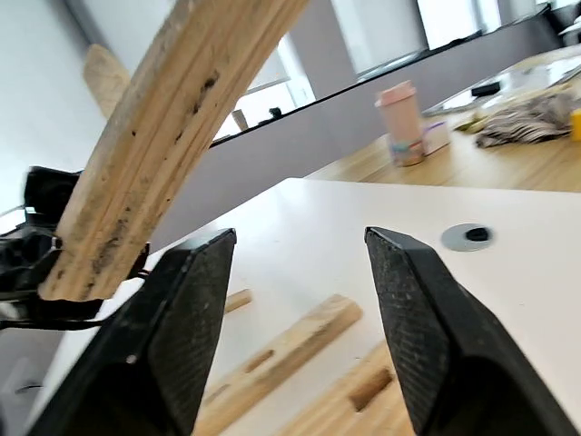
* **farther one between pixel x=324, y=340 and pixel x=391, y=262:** pixel x=324, y=340
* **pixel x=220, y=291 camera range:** 3.4 inches
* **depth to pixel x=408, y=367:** 2.7 inches
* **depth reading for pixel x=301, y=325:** 11.5 inches
